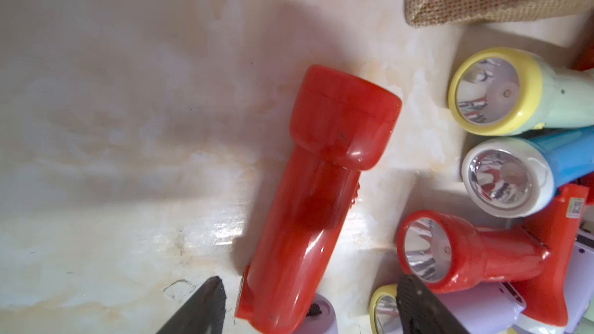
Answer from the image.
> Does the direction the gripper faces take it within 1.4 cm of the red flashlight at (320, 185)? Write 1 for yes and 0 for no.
0
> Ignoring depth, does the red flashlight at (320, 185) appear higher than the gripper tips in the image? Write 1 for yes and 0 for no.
1
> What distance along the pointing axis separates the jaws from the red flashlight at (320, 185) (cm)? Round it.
3 cm
